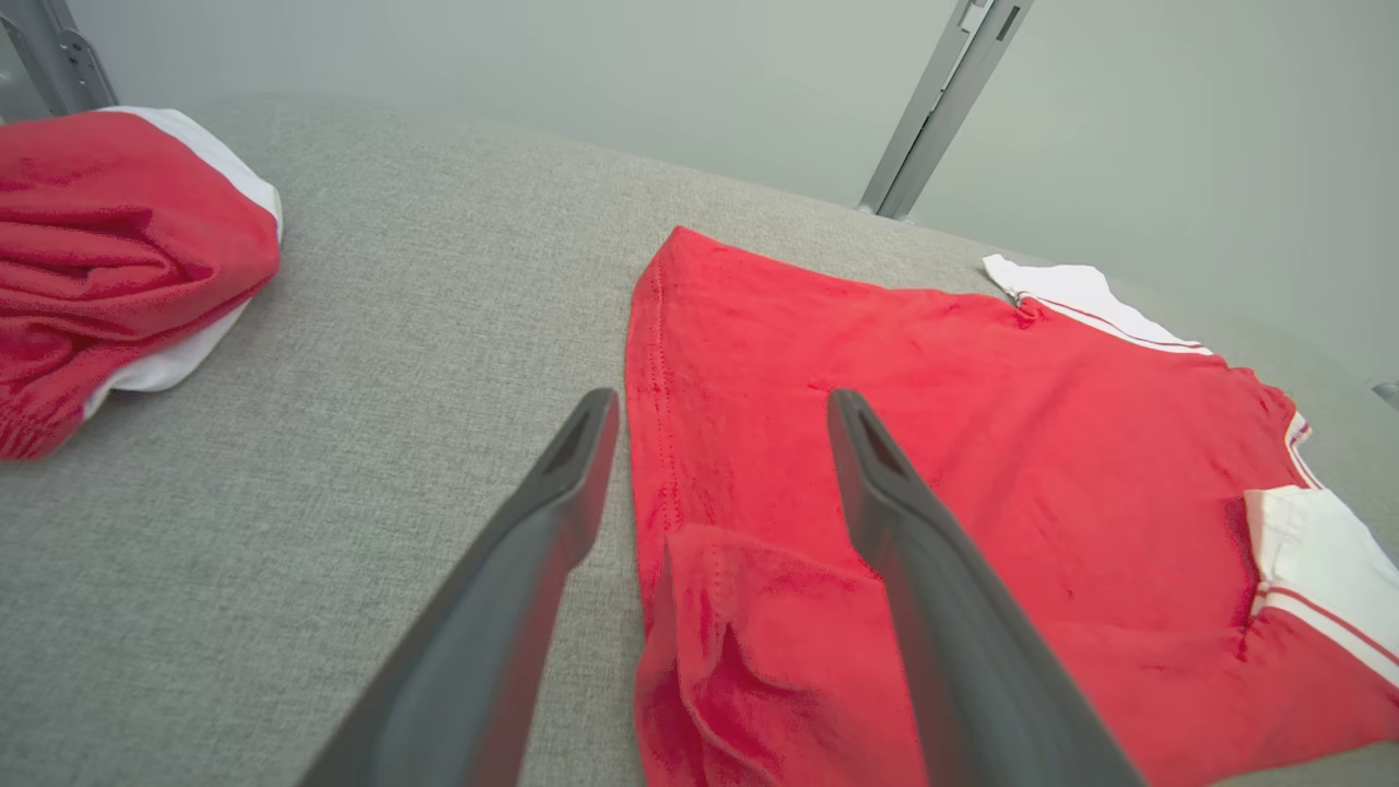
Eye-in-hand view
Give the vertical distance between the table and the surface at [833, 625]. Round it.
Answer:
2 cm
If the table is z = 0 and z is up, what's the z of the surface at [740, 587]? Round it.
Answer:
3 cm
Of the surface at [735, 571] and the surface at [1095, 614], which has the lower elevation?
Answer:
the surface at [1095, 614]
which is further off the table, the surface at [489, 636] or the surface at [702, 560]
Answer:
the surface at [489, 636]
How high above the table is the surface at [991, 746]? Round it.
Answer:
12 cm
